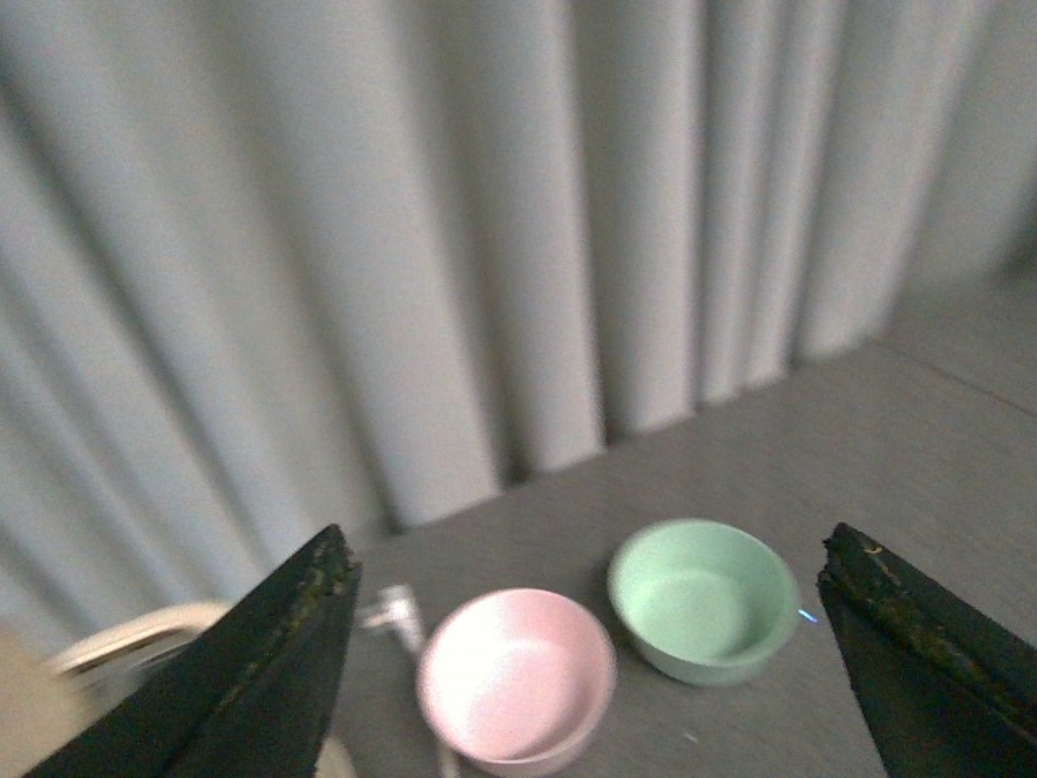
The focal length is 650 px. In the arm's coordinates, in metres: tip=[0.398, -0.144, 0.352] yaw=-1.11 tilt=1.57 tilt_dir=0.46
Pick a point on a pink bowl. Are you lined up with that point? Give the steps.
Pink bowl: pixel (519, 678)
Where the gripper would land if lowered vertically: below the picture
Error right in the picture ≈ -0.039 m
Error up in the picture ≈ 0.210 m
Picture right, in the arm's axes = (cos(yaw), sin(yaw)) = (cos(-1.11), sin(-1.11)) = (0.445, -0.896)
Picture up, in the arm's axes = (-sin(yaw), cos(yaw)) = (0.896, 0.445)
Move = error right × picture right + error up × picture up = -0.039 × (0.445, -0.896) + 0.210 × (0.896, 0.445) = (0.171, 0.128) m
Target = tip + move = (0.398, -0.144) + (0.171, 0.128) = (0.569, -0.016) m
Distance to move = √(0.171² + 0.128²) = 0.214 m
Lined up (within 0.02 m)? 0.214 ≥ 0.02, so no
